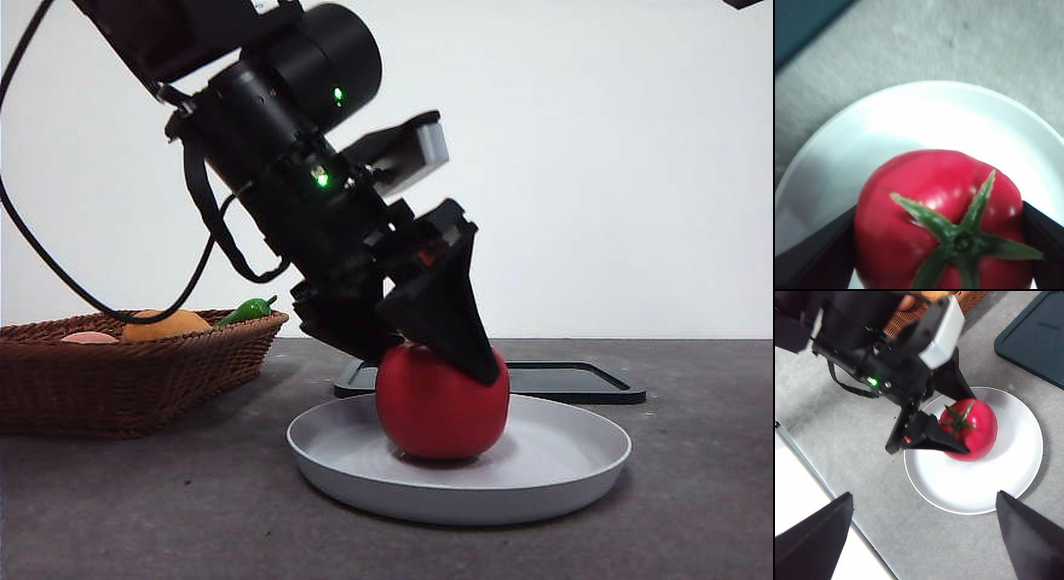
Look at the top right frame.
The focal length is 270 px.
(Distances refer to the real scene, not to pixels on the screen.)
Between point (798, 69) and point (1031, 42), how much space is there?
18.2 cm

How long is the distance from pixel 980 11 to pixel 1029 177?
146 millimetres

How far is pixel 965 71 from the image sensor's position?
20.7 centimetres

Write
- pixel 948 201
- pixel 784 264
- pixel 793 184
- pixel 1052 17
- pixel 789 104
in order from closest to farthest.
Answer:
pixel 784 264 < pixel 948 201 < pixel 793 184 < pixel 789 104 < pixel 1052 17

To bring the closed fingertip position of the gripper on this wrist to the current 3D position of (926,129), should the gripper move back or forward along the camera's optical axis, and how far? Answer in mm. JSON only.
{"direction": "forward", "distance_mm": 60}

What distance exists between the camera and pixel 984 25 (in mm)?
225

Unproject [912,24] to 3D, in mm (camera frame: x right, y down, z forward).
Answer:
(-5, -94, 217)

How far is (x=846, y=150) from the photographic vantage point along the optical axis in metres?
0.170

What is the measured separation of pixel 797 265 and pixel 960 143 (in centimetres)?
12.5

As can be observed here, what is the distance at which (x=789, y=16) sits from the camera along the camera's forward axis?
20.0 centimetres

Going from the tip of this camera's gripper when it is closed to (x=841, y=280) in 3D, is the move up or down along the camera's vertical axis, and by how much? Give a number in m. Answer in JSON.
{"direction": "down", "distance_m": 0.019}

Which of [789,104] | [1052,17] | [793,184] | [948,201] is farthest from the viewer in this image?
[1052,17]

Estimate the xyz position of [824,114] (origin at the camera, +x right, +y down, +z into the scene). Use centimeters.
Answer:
(-6.1, -2.0, 18.4)

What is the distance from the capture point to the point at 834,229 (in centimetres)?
10.0

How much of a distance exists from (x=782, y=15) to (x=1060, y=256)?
8.70 inches

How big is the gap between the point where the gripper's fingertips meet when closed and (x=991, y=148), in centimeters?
7.7

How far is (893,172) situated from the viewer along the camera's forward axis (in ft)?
0.365

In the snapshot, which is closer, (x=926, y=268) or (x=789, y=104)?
(x=926, y=268)

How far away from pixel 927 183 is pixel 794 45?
14.7 cm

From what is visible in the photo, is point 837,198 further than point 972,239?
Yes

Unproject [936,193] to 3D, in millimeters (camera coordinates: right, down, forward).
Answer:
(6, 18, 102)

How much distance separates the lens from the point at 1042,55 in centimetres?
22.1

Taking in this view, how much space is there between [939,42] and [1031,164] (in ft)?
0.379

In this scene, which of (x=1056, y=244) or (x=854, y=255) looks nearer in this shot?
(x=1056, y=244)

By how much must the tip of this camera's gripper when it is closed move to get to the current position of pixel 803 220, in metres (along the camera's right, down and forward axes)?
(-0.073, 0.011, 0.030)

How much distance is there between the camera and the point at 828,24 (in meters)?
0.206

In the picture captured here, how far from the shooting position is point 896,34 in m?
0.211
